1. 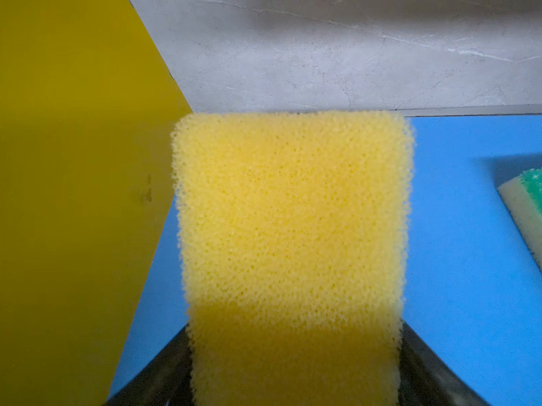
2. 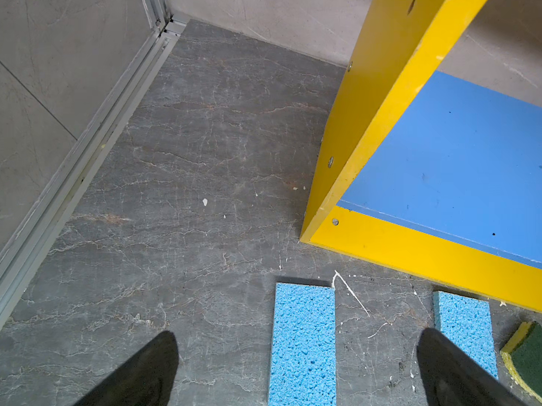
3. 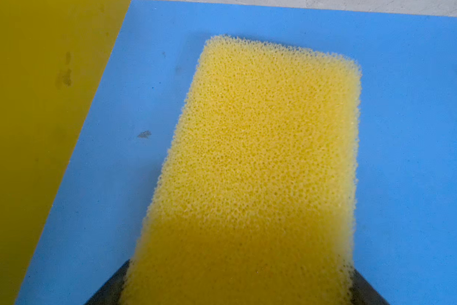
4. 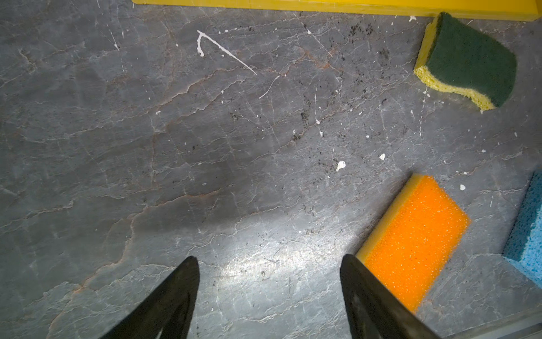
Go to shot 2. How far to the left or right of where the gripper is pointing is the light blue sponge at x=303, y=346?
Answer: 7mm right
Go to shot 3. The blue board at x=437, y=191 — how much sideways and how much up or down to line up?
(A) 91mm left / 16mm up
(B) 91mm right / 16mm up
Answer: B
